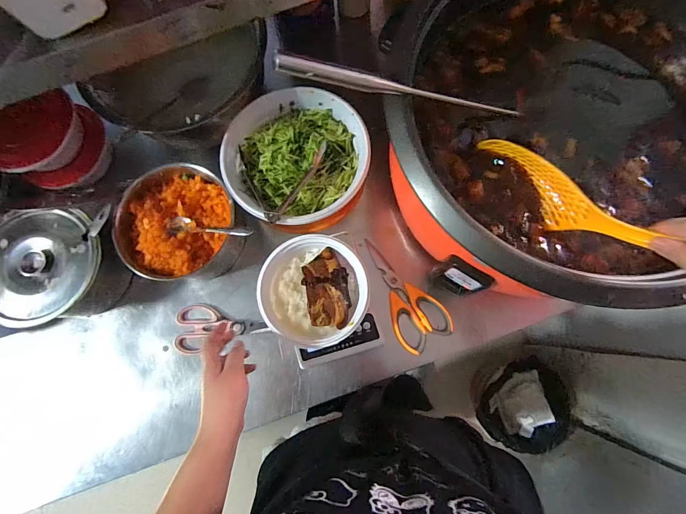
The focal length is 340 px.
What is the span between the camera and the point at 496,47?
19.37 inches

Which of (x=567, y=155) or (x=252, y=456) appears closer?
(x=567, y=155)

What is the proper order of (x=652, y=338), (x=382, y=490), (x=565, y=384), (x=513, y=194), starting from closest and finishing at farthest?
(x=382, y=490) < (x=513, y=194) < (x=652, y=338) < (x=565, y=384)

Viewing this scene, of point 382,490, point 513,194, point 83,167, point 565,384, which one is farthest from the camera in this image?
point 565,384

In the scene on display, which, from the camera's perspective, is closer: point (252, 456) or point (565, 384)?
point (252, 456)

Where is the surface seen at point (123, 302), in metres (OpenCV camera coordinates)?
(-0.419, 0.087, 0.649)

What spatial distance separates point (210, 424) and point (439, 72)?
55.2 centimetres

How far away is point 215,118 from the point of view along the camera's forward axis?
56.7cm

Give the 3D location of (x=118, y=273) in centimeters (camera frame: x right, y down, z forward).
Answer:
(-39.8, 2.8, 60.0)

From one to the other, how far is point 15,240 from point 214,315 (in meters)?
0.332

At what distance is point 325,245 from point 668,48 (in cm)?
57.1

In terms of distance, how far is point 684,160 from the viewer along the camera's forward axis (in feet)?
1.474

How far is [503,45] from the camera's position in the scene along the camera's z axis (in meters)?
0.493

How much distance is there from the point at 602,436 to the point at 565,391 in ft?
0.498

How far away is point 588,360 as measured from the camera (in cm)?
106.2

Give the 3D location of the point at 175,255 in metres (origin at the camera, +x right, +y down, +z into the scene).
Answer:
(-0.273, -0.002, 0.551)

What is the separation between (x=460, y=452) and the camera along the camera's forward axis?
0.416m

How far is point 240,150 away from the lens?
59.0 centimetres

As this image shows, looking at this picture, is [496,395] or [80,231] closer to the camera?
[80,231]

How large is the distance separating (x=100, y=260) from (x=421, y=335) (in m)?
0.551

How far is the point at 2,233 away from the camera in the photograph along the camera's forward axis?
0.545 meters

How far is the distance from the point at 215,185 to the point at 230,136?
0.290ft

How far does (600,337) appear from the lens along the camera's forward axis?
3.326 ft
